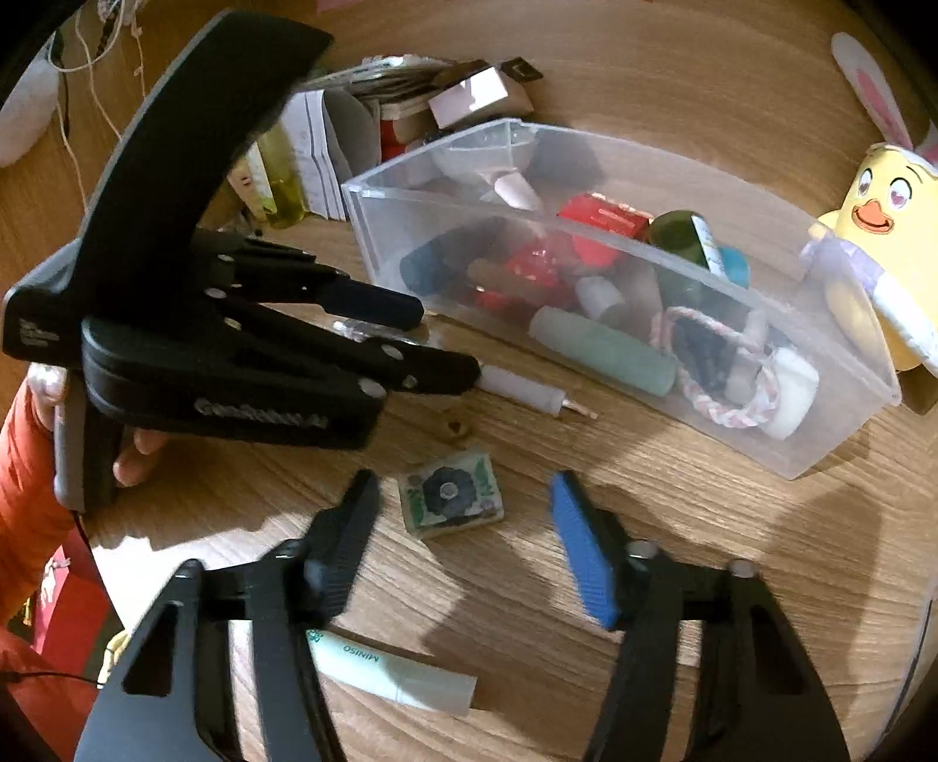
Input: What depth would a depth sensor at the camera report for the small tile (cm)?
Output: 12.0 cm
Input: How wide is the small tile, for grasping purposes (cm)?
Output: 3.5 cm
